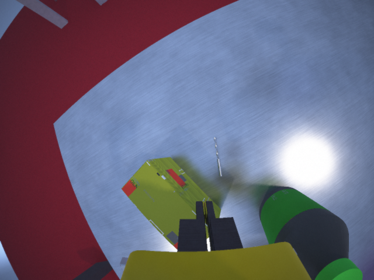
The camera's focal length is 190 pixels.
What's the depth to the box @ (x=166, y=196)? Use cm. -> 17.4
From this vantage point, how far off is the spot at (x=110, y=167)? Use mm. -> 273
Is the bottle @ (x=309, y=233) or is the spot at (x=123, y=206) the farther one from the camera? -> spot at (x=123, y=206)
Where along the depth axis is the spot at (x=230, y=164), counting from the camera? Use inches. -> 9.1
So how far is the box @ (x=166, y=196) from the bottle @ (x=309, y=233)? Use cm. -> 12.9
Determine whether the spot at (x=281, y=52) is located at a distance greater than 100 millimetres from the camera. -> yes
